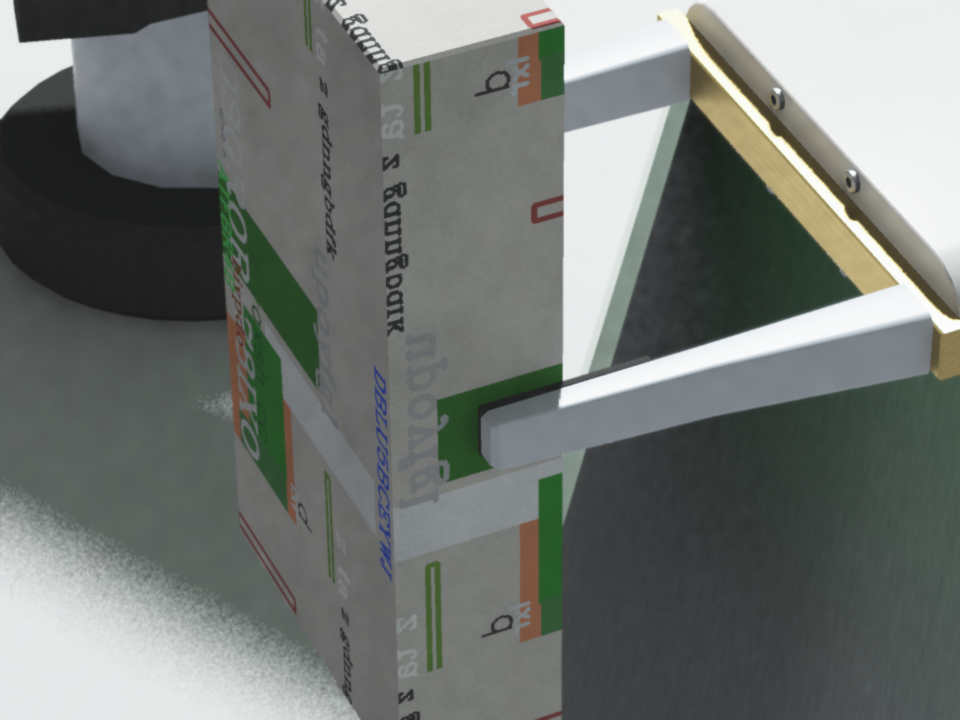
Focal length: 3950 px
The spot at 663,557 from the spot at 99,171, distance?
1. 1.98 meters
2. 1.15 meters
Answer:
2.
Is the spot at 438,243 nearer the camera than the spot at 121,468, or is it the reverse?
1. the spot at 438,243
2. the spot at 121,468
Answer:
1.
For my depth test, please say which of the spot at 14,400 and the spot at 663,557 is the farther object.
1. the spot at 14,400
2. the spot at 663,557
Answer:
2.
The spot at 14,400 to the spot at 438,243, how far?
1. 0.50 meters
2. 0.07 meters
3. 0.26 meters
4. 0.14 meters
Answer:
1.
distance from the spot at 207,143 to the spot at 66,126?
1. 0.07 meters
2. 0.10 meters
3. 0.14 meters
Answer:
1.
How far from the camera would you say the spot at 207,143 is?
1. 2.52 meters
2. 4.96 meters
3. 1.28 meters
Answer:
3.
